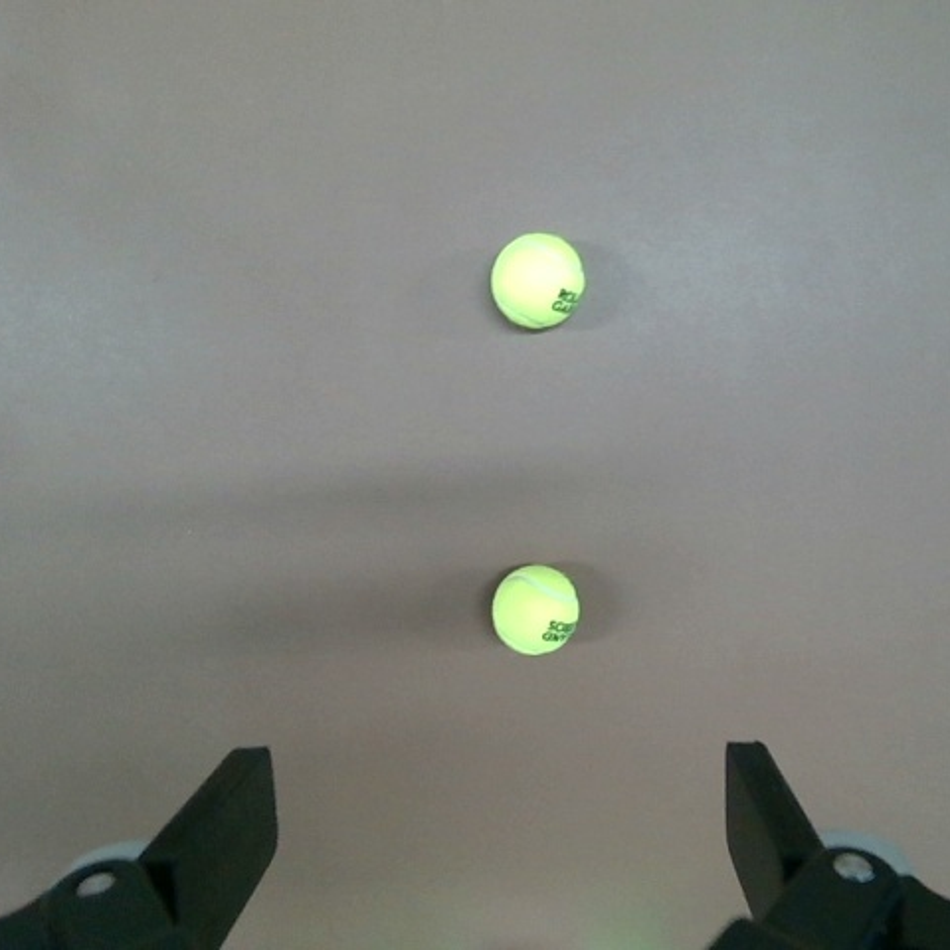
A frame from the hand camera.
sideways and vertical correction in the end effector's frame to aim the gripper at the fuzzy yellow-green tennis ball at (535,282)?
0.004 meters right / 0.153 meters up
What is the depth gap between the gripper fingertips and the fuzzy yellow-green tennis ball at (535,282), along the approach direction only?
0.399 meters
